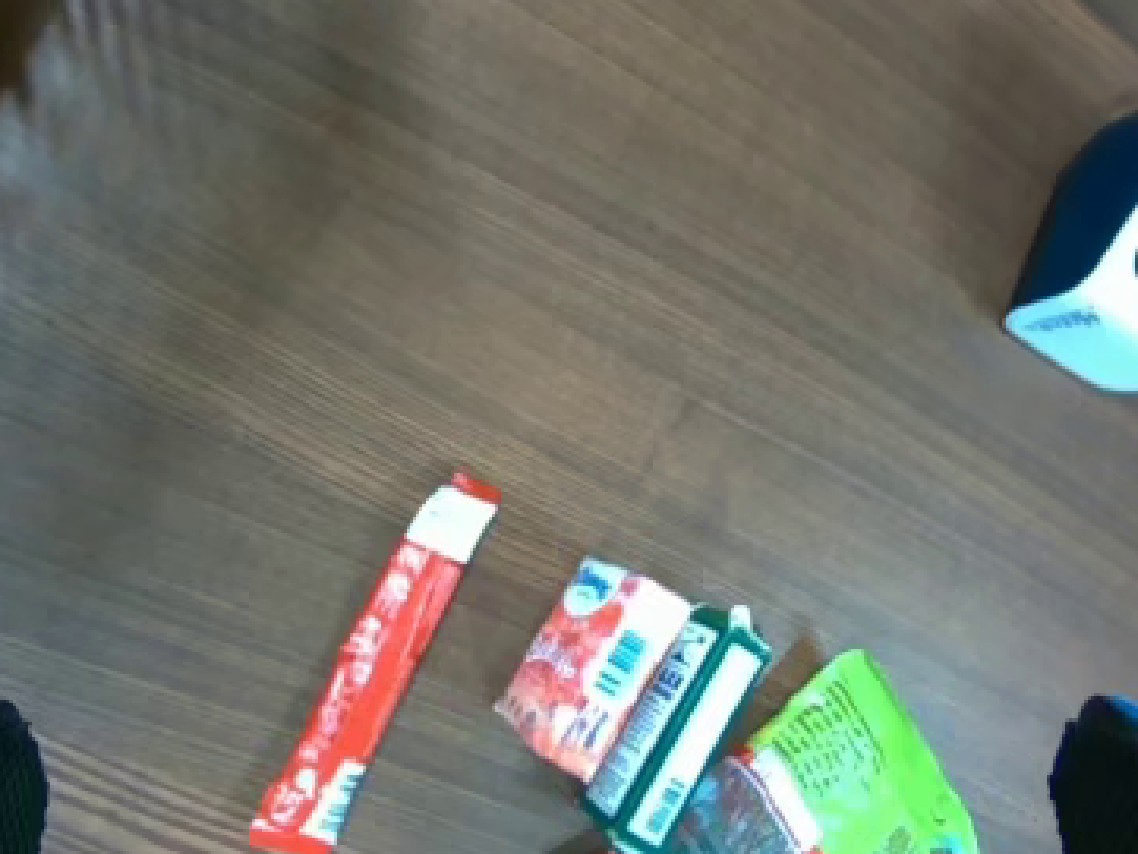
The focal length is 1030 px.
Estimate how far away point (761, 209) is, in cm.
45.0
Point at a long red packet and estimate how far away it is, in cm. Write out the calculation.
Location: (304, 814)
Endpoints: (285, 849), (471, 477)
Apparent size = sqrt((471 - 285)**2 + (849 - 477)**2) = 416 px
True size ~ 15.2 cm
Distance from the camera = focal length * true size / apparent size = 1030 * 15.2 / 416 = 37.6 cm
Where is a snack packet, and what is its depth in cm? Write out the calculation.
Location: (609, 628)
Endpoints: (537, 751), (641, 578)
Apparent size = sqrt((641 - 537)**2 + (751 - 578)**2) = 202 px
True size ~ 7.2 cm
Distance from the camera = focal length * true size / apparent size = 1030 * 7.2 / 202 = 36.7 cm
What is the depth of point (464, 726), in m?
0.403
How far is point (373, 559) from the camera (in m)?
0.391
